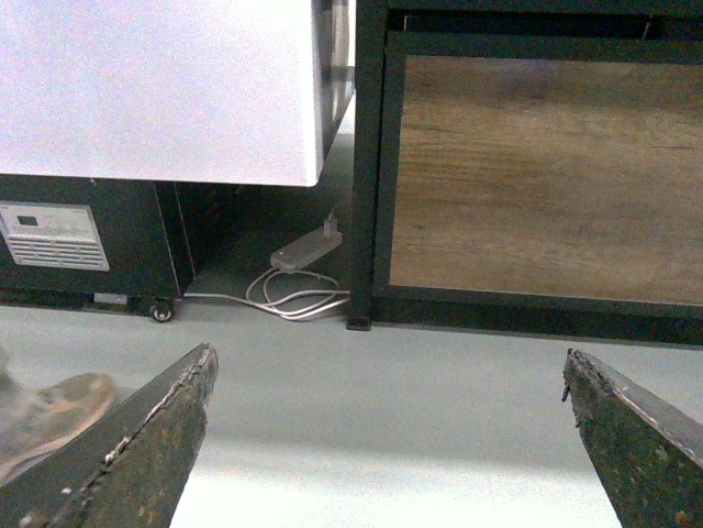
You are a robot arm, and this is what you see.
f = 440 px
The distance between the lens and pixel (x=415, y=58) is 0.635 metres.
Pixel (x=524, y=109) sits 0.655 metres from the camera.
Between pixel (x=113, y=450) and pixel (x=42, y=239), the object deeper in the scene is pixel (x=42, y=239).
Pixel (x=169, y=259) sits 0.866 metres from the camera.
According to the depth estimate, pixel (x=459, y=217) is 0.759 metres from the camera.
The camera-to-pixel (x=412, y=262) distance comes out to 0.815 metres.
